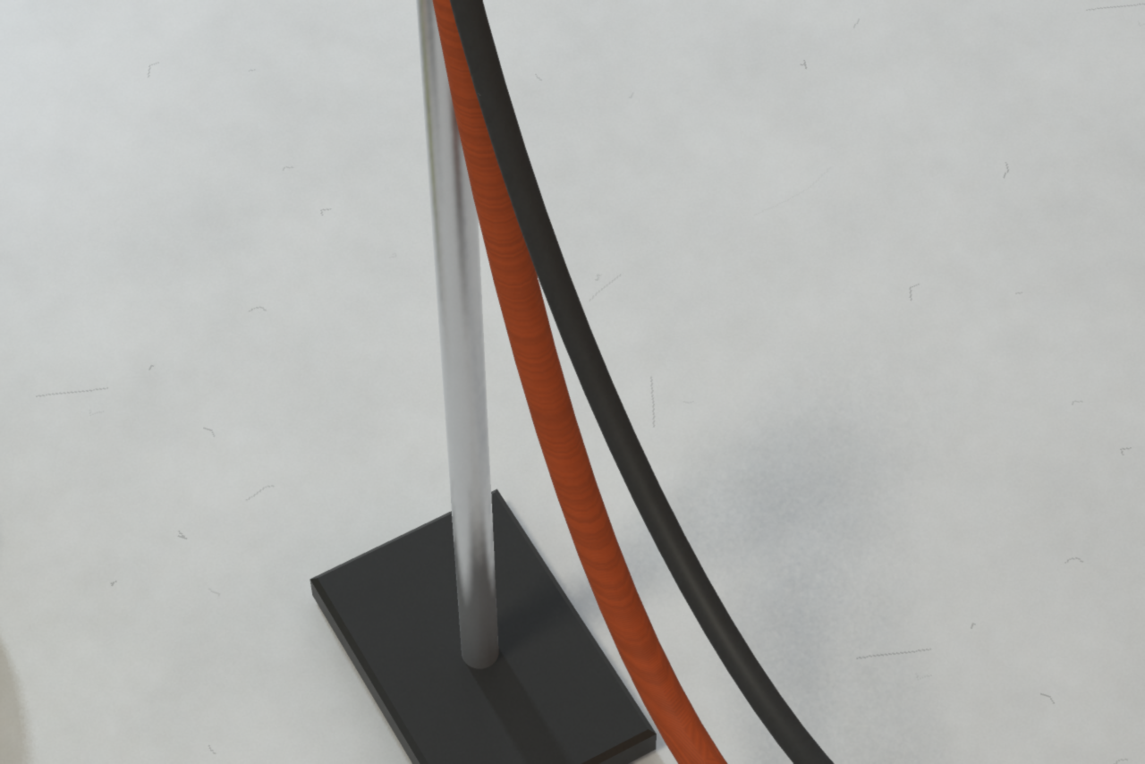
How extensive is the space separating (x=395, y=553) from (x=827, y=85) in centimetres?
26.5

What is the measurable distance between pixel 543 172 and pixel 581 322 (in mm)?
387

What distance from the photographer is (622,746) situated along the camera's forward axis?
91.9 centimetres

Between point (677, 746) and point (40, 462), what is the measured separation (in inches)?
13.08

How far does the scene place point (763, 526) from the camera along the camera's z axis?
981 millimetres

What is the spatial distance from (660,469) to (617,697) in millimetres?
99

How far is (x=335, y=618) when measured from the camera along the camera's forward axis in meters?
0.95

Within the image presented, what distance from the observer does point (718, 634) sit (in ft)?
2.24

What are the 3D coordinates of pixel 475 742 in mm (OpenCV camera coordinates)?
(-31, 116, 919)

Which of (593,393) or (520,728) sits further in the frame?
(520,728)

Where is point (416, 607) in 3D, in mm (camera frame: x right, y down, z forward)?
(-52, 75, 947)

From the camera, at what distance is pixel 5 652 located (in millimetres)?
955

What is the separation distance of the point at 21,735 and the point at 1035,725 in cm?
33.1

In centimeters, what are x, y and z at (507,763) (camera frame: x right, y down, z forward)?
(-2.1, 12.2, 91.5)

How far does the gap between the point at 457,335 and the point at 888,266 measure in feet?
1.00

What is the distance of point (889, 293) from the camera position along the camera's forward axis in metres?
1.04

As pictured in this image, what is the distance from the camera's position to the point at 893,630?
3.146ft

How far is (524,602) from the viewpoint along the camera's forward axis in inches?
37.32

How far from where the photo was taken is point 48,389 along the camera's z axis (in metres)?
1.01

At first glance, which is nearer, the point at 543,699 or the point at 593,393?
the point at 593,393
